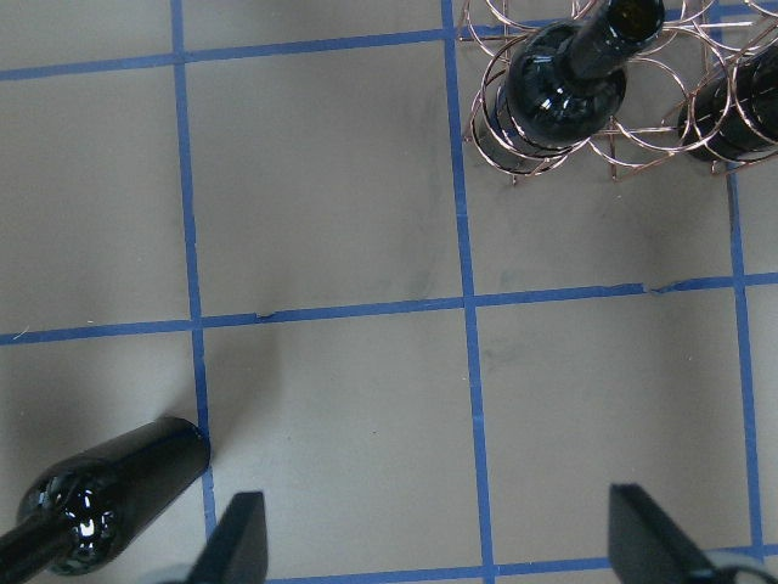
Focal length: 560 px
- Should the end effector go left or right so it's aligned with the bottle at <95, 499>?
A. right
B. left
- B. left
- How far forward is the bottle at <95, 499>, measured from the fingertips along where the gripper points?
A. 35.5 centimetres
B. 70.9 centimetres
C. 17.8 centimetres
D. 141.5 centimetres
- C. 17.8 centimetres
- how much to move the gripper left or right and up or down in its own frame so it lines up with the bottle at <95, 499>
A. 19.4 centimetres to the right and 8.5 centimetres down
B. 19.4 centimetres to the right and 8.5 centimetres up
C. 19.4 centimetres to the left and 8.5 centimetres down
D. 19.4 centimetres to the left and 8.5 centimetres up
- C. 19.4 centimetres to the left and 8.5 centimetres down
